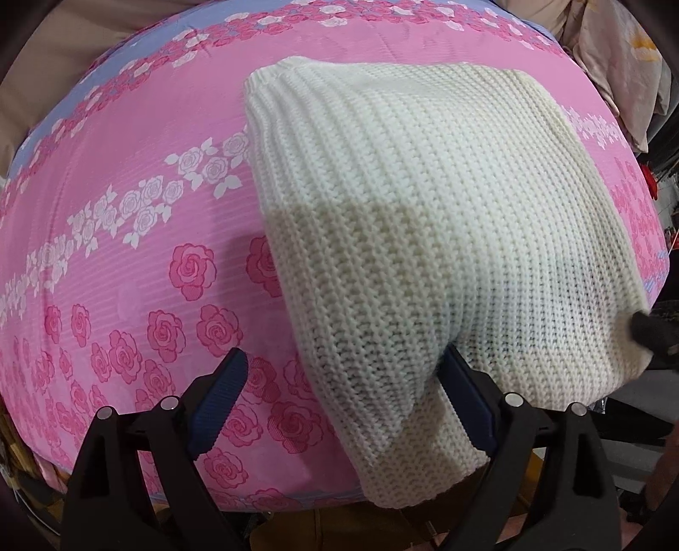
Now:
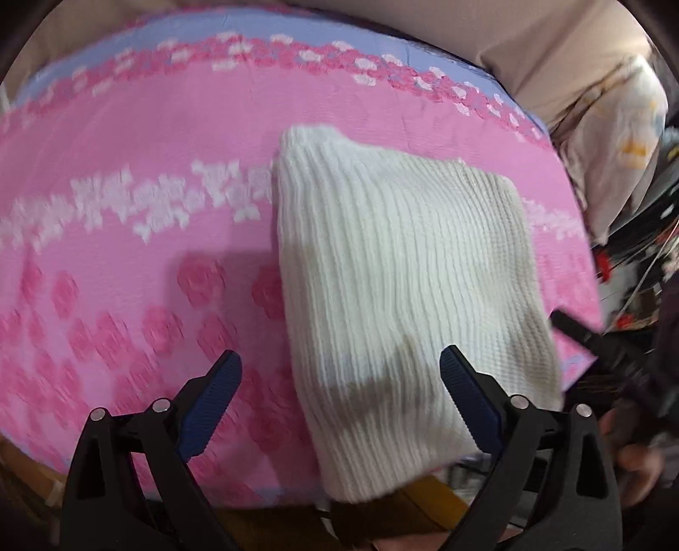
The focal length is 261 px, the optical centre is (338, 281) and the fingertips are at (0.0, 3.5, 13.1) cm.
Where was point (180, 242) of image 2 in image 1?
[166, 237]
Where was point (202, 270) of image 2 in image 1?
[191, 259]
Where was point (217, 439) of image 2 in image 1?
[238, 442]
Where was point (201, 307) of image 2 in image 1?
[196, 300]
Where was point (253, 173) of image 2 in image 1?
[228, 142]
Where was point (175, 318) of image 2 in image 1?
[174, 319]
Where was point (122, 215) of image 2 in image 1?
[112, 229]
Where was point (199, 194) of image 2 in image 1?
[177, 183]
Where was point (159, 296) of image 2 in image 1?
[156, 299]
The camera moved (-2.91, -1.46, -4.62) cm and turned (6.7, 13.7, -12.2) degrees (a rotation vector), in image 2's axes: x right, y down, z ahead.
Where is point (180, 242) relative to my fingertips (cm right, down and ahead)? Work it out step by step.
Match in image 1: (166, 237)
Lens distortion: too large to triangulate
Estimated depth ≈ 17.9 cm
Right of the camera ≈ -12.6 cm
Down from the camera ≈ -3.1 cm
From the fingertips = (right, down, depth) − fingertips = (-12.6, -3.1, 17.9) − (0.0, 3.5, 13.1) = (-12.6, -6.6, 4.8) cm
Is that point where the fingertips would close? no
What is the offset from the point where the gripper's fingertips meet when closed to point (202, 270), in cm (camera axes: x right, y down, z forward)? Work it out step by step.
Match in image 1: (191, 259)
Lens distortion: significant, but it mostly cancels in the depth
Corrected for the turn = (191, 259) rotated by (-6.7, -13.7, 12.2) degrees = (104, 245)
Disparity in x = 104 − 202 = -98 px
Pixels from centre = 104 − 338 = -234 px
Depth = (focal length × move right − pixels from centre × move ahead) / disparity = (261 × (-2.91) − (-234) × (-4.62)) / (-98) = (-759.51 − 1081.08) / (-98) = -1840.59 / (-98) = 18.8 cm
Right of the camera ≈ -10.9 cm
Down from the camera ≈ -0.9 cm
From the fingertips = (right, down, depth) − fingertips = (-10.9, -0.9, 18.8) − (0.0, 3.5, 13.1) = (-10.9, -4.4, 5.7) cm
Is that point where the fingertips would close? no
